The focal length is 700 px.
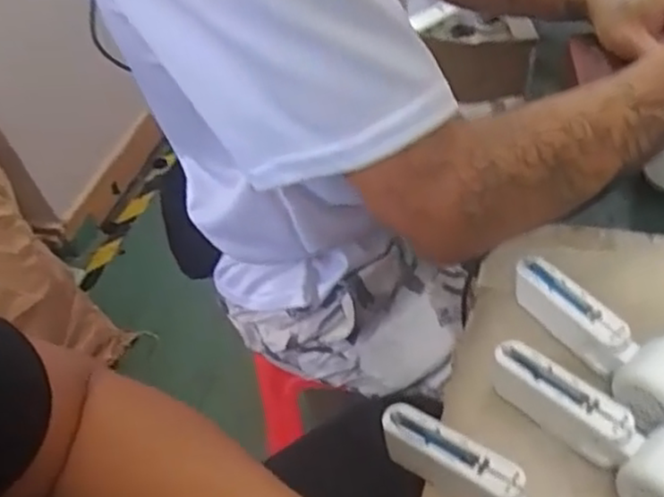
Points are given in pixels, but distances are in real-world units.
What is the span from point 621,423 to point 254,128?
319mm

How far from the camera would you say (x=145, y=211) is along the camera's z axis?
1765mm

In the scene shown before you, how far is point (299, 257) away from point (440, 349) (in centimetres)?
17.4

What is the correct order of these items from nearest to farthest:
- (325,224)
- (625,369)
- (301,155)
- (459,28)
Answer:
1. (625,369)
2. (301,155)
3. (325,224)
4. (459,28)

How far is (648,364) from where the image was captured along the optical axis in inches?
17.27

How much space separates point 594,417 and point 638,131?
0.204m

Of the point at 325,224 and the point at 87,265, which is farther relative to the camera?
the point at 87,265

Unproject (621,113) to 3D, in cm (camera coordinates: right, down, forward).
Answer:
(20.1, -9.2, 49.0)

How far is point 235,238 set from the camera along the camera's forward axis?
2.313 ft

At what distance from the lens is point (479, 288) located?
56.5 cm

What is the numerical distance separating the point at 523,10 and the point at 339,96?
369 mm

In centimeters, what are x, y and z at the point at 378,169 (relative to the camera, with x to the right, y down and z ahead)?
(3.3, -5.1, 48.3)

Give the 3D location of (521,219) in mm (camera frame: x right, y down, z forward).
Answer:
(134, -19, 494)

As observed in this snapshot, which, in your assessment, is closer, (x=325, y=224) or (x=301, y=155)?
(x=301, y=155)

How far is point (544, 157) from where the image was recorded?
0.480 meters

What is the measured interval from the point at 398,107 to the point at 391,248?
0.286 m

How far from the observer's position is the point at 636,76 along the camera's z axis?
0.512 metres

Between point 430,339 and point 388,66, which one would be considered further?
point 430,339

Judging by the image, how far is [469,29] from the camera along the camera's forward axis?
45.00 inches

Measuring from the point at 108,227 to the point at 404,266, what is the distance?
1.136 meters

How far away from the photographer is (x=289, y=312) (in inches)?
29.19

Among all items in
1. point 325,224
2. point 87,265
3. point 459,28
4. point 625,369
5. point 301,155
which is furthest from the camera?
point 87,265

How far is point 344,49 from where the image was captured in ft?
1.478
